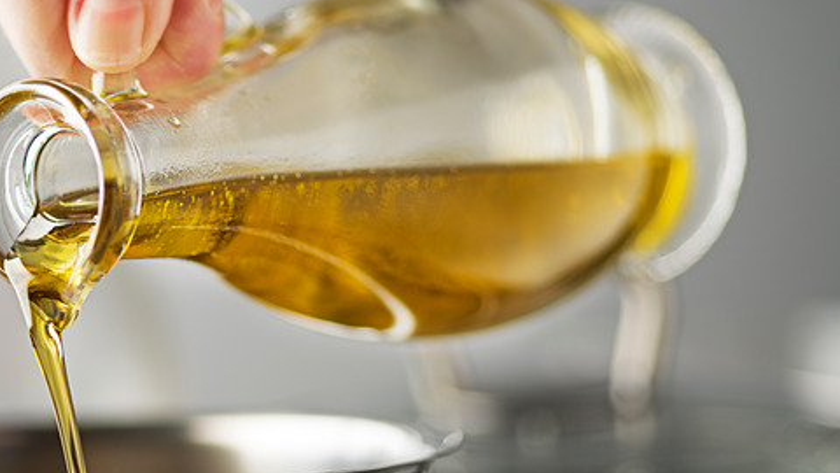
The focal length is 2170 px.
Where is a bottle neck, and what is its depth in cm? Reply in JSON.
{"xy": [53, 177], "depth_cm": 41.5}
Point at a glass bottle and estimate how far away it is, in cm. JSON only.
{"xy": [378, 163], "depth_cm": 47.9}
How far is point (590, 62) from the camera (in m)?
0.544
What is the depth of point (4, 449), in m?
0.507
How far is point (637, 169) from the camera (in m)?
0.551
